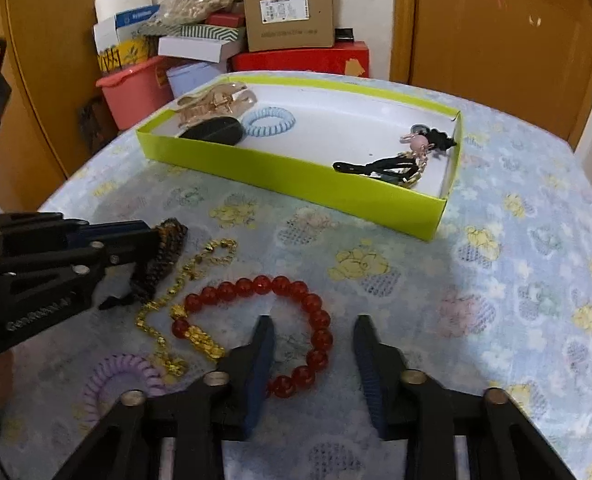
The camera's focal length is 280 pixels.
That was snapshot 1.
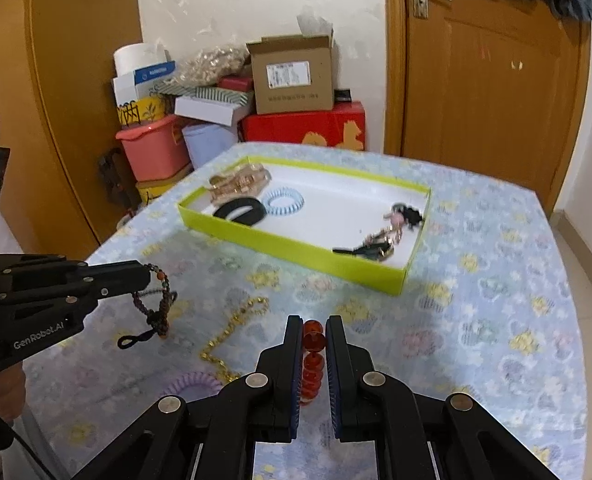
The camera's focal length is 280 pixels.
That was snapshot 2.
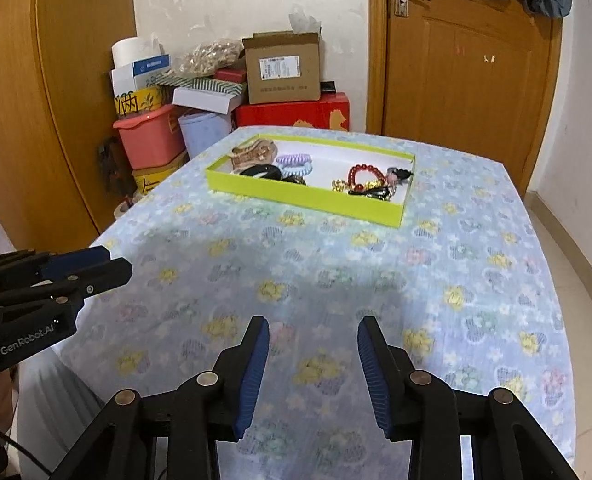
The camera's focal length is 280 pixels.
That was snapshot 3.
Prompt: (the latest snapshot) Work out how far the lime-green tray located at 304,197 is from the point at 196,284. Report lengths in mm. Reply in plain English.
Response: 163 mm or so.

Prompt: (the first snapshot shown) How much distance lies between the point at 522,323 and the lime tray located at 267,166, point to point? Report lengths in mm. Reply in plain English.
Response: Approximately 182 mm.

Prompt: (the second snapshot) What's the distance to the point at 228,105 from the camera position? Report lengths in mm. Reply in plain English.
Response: I'd say 761 mm.

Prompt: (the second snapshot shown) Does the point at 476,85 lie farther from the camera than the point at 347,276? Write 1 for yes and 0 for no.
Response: 1

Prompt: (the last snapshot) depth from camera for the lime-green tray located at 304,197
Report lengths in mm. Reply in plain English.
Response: 342 mm from the camera.

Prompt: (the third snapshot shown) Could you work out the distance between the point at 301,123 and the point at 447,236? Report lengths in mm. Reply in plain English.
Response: Looks like 775 mm.

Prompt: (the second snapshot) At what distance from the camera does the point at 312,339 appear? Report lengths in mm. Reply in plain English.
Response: 116 mm.

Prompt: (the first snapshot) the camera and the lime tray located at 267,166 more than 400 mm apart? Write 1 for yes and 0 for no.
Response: 0

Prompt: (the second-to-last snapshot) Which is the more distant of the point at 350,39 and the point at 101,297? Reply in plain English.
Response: The more distant is the point at 350,39.

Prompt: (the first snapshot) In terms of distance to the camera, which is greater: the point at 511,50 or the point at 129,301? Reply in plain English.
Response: The point at 511,50 sits farther back.

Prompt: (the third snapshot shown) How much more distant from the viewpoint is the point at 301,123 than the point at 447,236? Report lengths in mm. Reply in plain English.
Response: Around 642 mm, I think.

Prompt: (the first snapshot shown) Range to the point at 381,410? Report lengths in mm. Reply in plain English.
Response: About 67 mm.

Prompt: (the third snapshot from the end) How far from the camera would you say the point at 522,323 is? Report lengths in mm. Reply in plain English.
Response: Roughly 112 mm from the viewpoint.

